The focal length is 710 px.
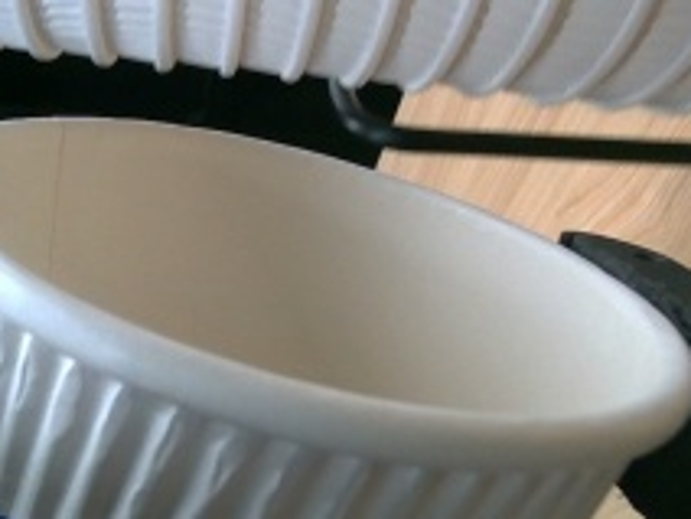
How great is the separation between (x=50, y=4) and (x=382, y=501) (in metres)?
0.130

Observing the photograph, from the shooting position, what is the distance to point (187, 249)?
97mm

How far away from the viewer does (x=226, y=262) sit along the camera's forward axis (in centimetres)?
10.0

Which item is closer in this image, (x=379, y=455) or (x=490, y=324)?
(x=379, y=455)

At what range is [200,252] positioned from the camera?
0.098m

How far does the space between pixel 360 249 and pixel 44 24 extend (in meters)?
0.094

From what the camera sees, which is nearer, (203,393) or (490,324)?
(203,393)

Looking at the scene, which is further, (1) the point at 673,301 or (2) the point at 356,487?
(1) the point at 673,301

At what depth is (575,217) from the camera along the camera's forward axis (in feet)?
1.075

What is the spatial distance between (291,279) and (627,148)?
0.370ft

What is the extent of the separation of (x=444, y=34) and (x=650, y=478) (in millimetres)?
102

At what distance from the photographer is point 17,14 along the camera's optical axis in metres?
0.140

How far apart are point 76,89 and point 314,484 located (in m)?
1.463

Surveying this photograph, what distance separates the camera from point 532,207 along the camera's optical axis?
1.205 feet

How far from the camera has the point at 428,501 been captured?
5.3cm

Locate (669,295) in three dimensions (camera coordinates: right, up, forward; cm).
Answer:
(3.5, -0.4, 8.6)

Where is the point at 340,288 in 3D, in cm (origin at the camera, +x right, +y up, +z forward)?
(-0.1, -0.4, 10.3)

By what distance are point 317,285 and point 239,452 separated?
5.6 centimetres

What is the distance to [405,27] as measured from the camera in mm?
153

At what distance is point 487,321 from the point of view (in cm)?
9.6

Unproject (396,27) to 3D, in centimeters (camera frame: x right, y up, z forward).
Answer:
(1.0, 4.9, 15.2)
